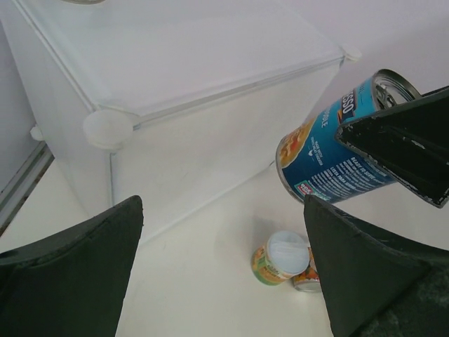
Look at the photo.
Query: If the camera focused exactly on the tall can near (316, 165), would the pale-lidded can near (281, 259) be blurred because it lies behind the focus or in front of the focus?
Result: behind the focus
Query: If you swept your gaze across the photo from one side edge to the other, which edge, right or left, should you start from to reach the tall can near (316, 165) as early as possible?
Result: right
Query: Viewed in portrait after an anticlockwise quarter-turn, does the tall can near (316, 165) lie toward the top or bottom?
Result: top
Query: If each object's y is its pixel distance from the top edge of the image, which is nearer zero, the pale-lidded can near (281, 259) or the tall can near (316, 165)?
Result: the tall can
